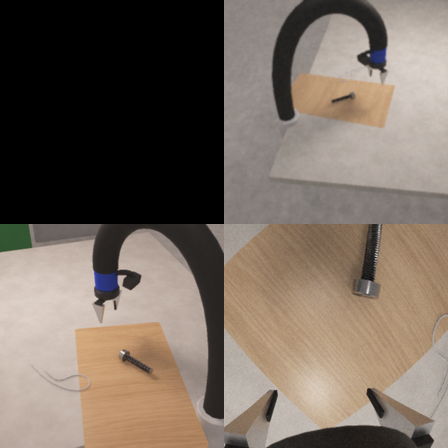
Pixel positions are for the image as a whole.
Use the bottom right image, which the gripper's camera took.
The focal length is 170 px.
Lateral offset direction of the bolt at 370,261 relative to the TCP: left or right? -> Hmm, right.
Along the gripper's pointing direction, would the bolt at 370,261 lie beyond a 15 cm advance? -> Nope.
